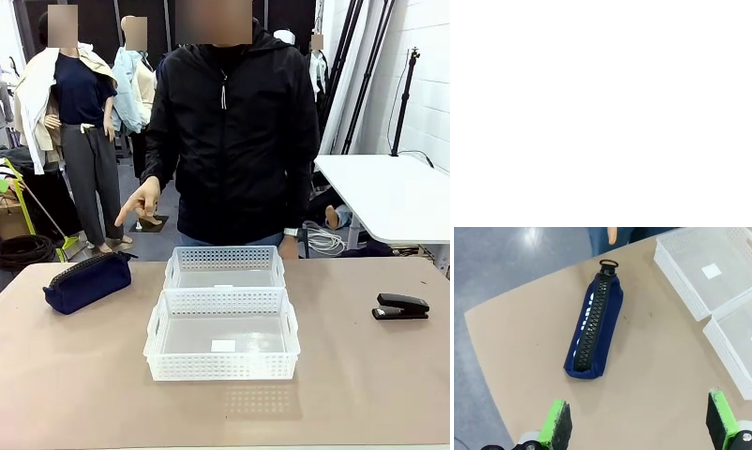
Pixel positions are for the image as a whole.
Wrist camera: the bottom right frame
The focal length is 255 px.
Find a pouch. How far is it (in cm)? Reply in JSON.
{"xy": [594, 324], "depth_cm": 43.0}
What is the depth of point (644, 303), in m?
0.57
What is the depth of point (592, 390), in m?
0.48
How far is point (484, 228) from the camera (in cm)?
164.7
